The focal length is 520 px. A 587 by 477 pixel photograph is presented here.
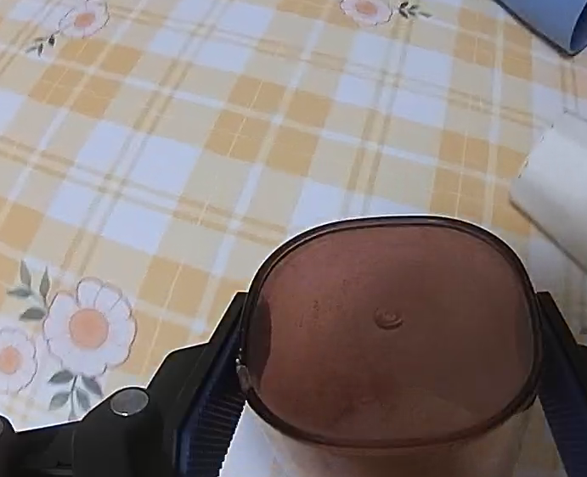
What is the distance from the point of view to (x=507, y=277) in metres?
0.099

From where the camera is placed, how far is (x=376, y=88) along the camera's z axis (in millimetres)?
256

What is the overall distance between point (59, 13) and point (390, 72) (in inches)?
7.90

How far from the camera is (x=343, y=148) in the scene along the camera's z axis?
23.8 cm

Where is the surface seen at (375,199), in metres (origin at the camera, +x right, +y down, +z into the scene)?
(0.036, -0.017, 0.227)

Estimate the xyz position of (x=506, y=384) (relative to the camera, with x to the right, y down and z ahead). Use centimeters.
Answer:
(3.7, 2.7, 8.7)

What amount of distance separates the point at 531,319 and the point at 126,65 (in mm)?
234

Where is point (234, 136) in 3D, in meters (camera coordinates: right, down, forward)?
(-0.028, -0.046, 0.238)

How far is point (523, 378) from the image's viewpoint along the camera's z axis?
8.7 cm

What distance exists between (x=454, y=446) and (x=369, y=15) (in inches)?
10.26

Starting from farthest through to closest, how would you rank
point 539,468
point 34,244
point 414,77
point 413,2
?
point 413,2 → point 414,77 → point 34,244 → point 539,468

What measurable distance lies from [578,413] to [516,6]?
0.276m

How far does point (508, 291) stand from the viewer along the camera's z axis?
98 mm

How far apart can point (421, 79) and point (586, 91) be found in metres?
0.107

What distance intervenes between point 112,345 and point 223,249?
0.198 ft

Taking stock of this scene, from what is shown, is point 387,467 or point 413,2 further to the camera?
point 413,2

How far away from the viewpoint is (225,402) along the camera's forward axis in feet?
0.315

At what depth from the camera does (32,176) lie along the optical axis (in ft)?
0.731

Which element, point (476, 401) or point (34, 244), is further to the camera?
point (34, 244)

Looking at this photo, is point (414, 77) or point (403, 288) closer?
point (403, 288)

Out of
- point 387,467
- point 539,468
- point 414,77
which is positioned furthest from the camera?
point 414,77

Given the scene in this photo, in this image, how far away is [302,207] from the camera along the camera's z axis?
0.224 meters

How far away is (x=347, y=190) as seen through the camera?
0.228 m
